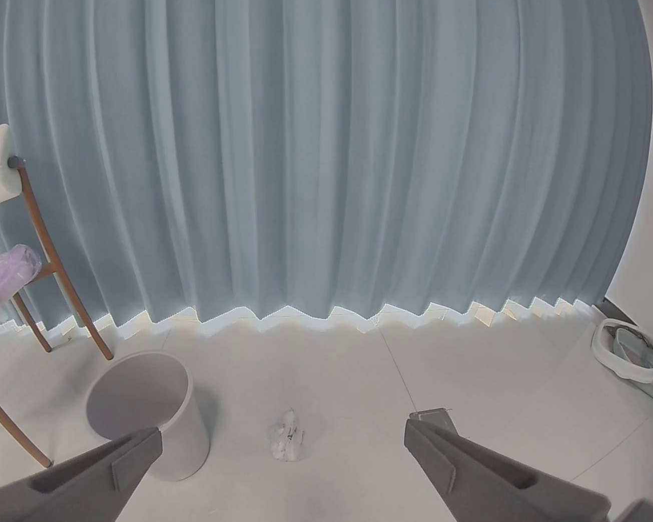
### How far back from the lens is point (309, 138)?
Close to 675 millimetres.

### Of the two, point (111, 153) and point (116, 385), which is closest to the camera?
I'd say point (116, 385).

### Point (173, 437) or point (372, 280), farther from camera?
Point (372, 280) sits farther back.

### Point (296, 324): less than 400 millimetres from camera? Write 1 for yes and 0 for no.
0

### Depth estimate for point (476, 401), please.
I'd estimate 623 millimetres.

### Length of the straight line joining point (296, 324) and point (476, 401)?
That's roughly 628 millimetres.

